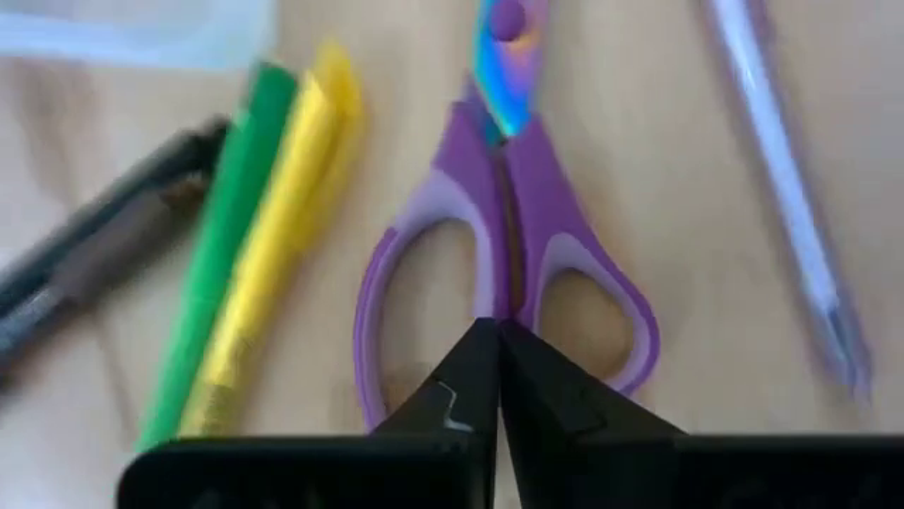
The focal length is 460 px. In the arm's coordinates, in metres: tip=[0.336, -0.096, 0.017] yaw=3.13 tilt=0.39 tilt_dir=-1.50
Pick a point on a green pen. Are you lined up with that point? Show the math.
Green pen: pixel (226, 269)
Going straight down, the gripper lands at: (495, 331)
Error right in the image ≈ -0.070 m
Error up in the image ≈ 0.017 m
Image right, in the arm's axes = (cos(yaw), sin(yaw)) = (cos(3.13), sin(3.13)) = (-1.000, 0.012)
Image up, in the arm's axes = (-sin(yaw), cos(yaw)) = (-0.012, -1.000)
Move = error right × image right + error up × image up = -0.070 × (-1.000, 0.012) + 0.017 × (-0.012, -1.000) = (0.070, -0.018) m
Target = tip + move = (0.336, -0.096) + (0.070, -0.018) = (0.406, -0.114) m
Distance to move = √(0.070² + (-0.018)²) = 0.072 m
Lined up (within 0.02 m)? 0.072 ≥ 0.02, so no
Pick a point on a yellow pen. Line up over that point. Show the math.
Yellow pen: pixel (276, 269)
Going straight down, the gripper lands at: (495, 331)
Error right in the image ≈ -0.057 m
Error up in the image ≈ 0.017 m
Image right, in the arm's axes = (cos(yaw), sin(yaw)) = (cos(3.13), sin(3.13)) = (-1.000, 0.012)
Image up, in the arm's axes = (-sin(yaw), cos(yaw)) = (-0.012, -1.000)
Move = error right × image right + error up × image up = -0.057 × (-1.000, 0.012) + 0.017 × (-0.012, -1.000) = (0.057, -0.018) m
Target = tip + move = (0.336, -0.096) + (0.057, -0.018) = (0.393, -0.114) m
Distance to move = √(0.057² + (-0.018)²) = 0.060 m
Lined up to begin with (within 0.02 m)? 0.060 ≥ 0.02, so no
